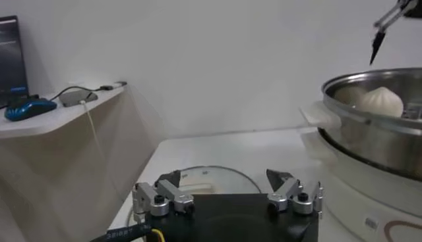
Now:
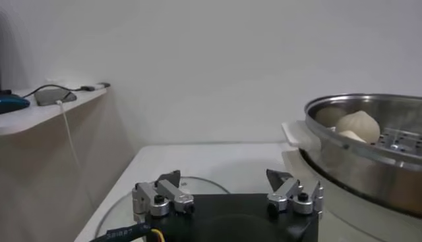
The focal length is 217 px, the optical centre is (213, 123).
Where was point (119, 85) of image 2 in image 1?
[135, 82]
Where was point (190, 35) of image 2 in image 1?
[201, 26]
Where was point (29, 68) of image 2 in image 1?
[52, 73]
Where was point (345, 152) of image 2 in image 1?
[367, 128]
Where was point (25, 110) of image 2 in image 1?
[54, 111]
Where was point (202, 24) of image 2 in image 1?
[212, 14]
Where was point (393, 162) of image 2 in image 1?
[418, 132]
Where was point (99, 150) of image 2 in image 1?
[122, 146]
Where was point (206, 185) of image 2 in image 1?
[227, 173]
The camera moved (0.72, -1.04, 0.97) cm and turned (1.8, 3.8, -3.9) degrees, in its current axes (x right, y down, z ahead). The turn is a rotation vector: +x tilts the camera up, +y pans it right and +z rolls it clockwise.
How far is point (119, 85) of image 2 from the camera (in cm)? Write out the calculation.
Same point in image 1: (135, 82)
Lens distortion: small
Corrected for the turn = (135, 82) rotated by (-1.8, -3.8, 3.9) degrees = (122, 82)
Parallax in x = 122 - 119 = 3 px, too small to triangulate
Depth by eye ≈ 69.7 cm
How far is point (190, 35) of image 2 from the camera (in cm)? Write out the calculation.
Same point in image 1: (201, 26)
Lens distortion: small
Corrected for the turn = (201, 26) rotated by (-1.8, -3.8, 3.9) degrees = (193, 33)
Parallax in x = 193 - 190 = 3 px, too small to triangulate
Depth by eye ≈ 63.4 cm
